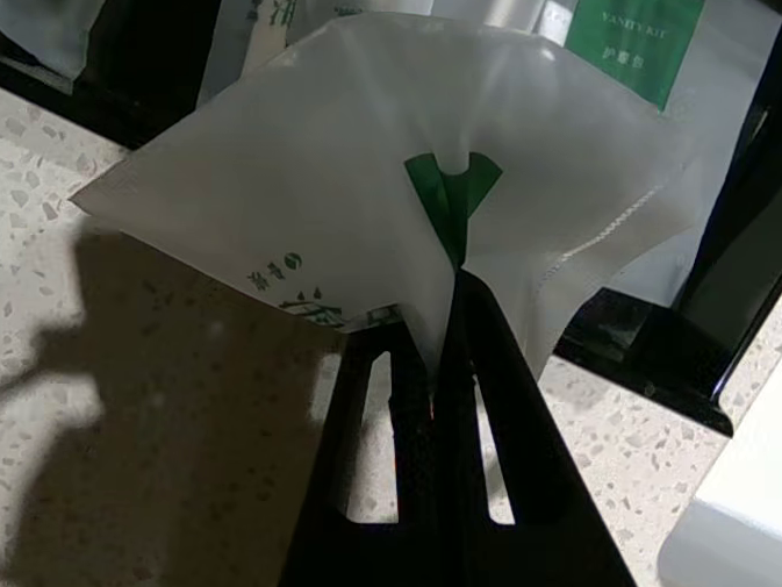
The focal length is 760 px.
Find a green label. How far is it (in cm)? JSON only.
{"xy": [636, 14], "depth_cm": 17.7}
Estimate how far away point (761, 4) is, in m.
0.177
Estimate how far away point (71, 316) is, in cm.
21.0
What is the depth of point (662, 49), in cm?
18.0
